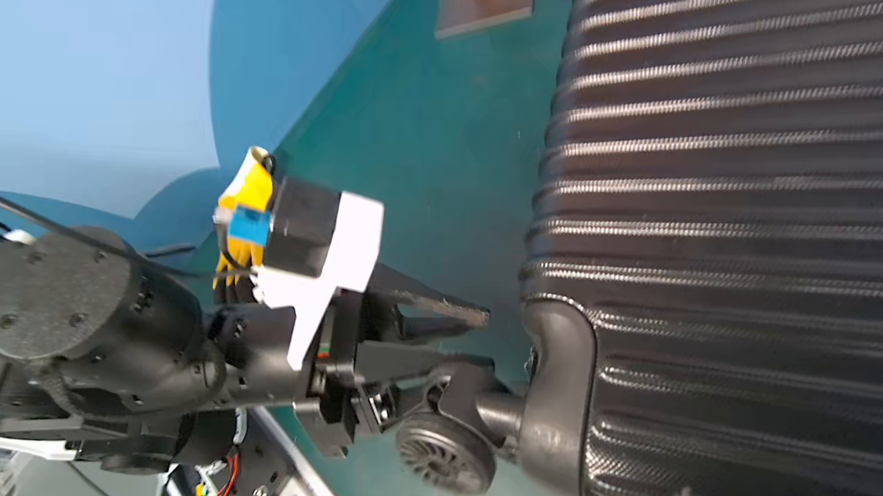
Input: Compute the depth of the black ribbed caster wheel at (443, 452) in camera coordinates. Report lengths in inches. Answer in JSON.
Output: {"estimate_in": 9.0}
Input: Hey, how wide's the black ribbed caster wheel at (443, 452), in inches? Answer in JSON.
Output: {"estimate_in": 2.0}
